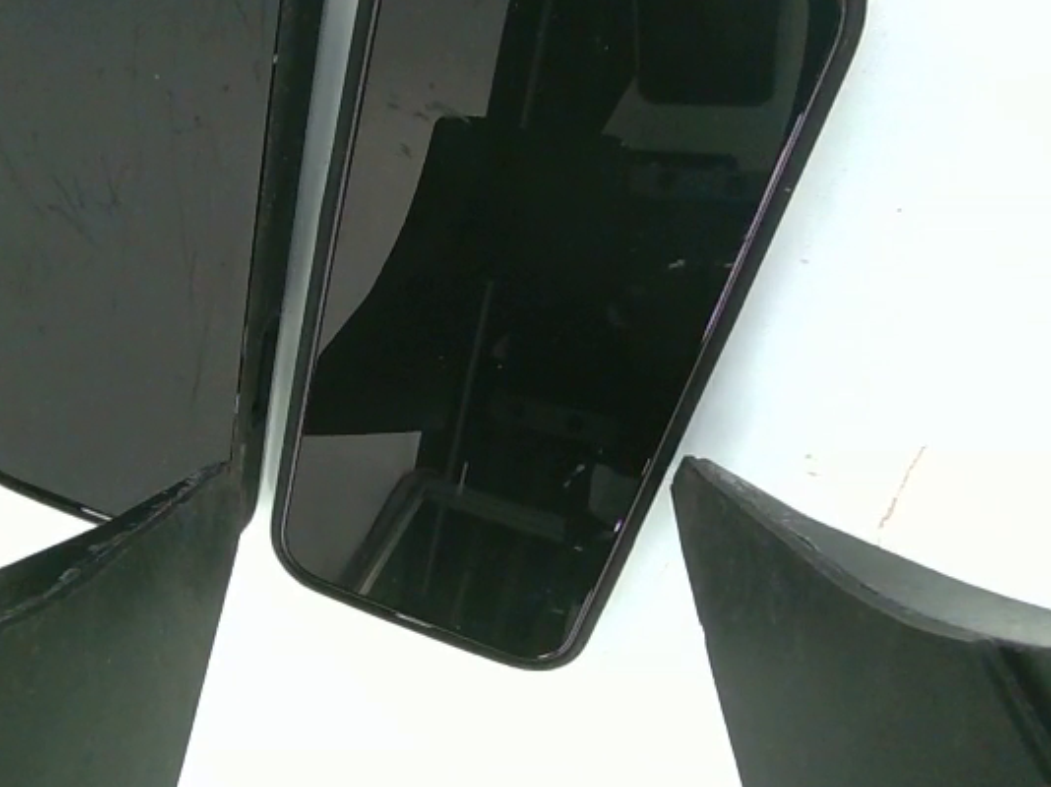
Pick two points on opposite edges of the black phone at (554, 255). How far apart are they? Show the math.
True size ≈ 7.5 cm
Opposite edges: (331, 181), (733, 315)
Size in the image = √((733 − 331)² + (315 − 181)²) = 424 px
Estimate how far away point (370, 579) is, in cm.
17.5
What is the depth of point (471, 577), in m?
0.168
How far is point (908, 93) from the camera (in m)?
0.120
